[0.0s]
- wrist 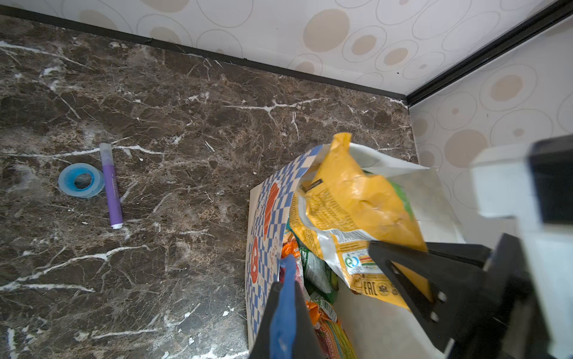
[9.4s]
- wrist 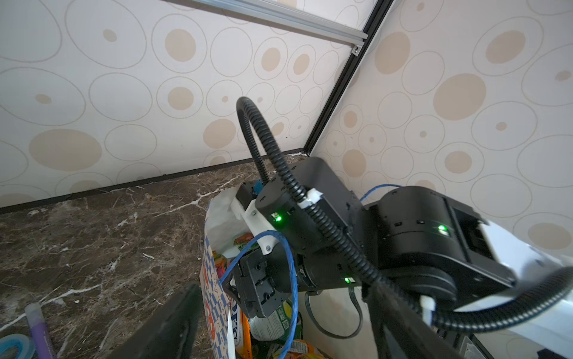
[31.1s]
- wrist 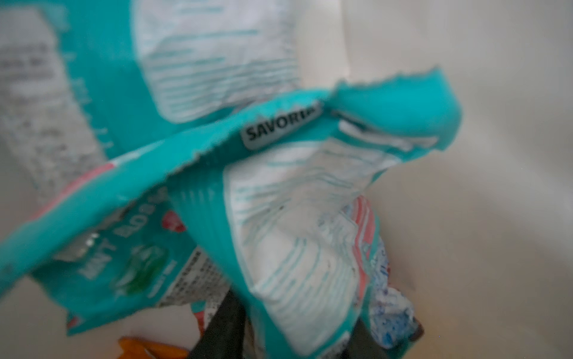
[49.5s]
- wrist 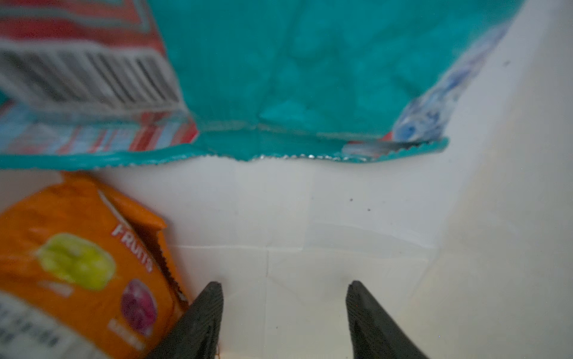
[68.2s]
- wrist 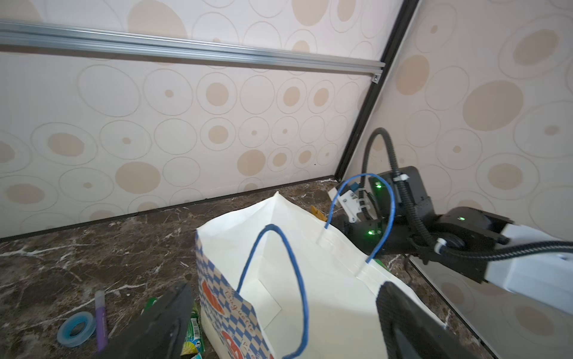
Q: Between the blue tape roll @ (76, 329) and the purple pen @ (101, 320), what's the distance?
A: roughly 1.6 inches
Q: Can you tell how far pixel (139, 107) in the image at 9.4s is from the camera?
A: That's 17.5 inches.
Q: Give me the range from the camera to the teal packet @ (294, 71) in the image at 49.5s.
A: That's 2.0 inches.
